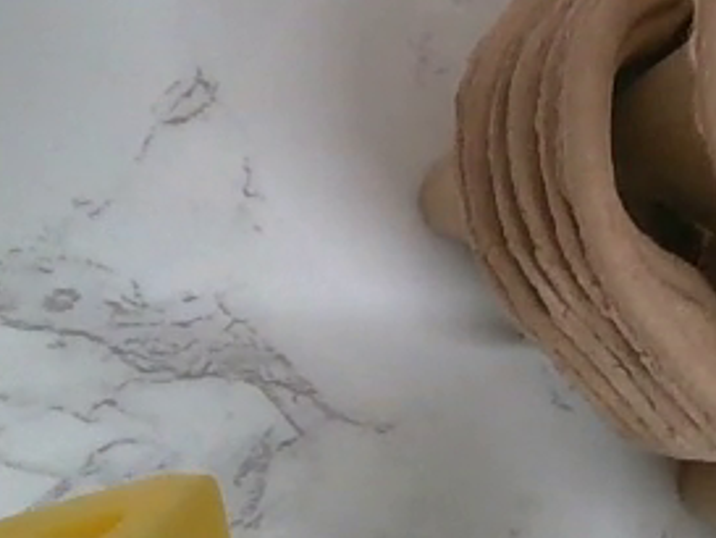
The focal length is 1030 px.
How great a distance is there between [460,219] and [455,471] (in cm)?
5.6

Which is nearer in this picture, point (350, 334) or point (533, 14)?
point (533, 14)

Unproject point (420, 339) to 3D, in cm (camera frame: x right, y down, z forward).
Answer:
(1.4, 1.5, 22.7)

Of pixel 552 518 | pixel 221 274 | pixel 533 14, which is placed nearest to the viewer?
pixel 533 14

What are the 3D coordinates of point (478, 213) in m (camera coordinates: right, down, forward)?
(0.021, -0.010, 0.180)

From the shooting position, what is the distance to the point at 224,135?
0.675 ft

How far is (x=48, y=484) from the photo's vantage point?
0.184 m

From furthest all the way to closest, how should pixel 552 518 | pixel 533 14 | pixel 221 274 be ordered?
pixel 552 518 > pixel 221 274 > pixel 533 14

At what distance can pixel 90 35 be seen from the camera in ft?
0.634

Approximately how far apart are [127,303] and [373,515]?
0.067m

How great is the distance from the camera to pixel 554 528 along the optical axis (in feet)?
0.796

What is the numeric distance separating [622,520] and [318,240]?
0.357 feet

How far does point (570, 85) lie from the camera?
0.515 ft

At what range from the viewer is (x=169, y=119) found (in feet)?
0.657

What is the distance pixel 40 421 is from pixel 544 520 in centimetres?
11.7

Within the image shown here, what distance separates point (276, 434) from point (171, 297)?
1.33 inches

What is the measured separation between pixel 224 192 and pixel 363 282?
0.035 meters

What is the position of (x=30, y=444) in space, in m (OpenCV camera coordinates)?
(-0.054, 0.029, 0.183)

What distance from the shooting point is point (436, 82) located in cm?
23.4

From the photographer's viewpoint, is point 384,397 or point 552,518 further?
point 552,518

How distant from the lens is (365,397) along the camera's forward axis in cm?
21.8

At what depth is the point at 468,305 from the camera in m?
0.234

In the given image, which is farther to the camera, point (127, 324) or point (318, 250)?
point (318, 250)
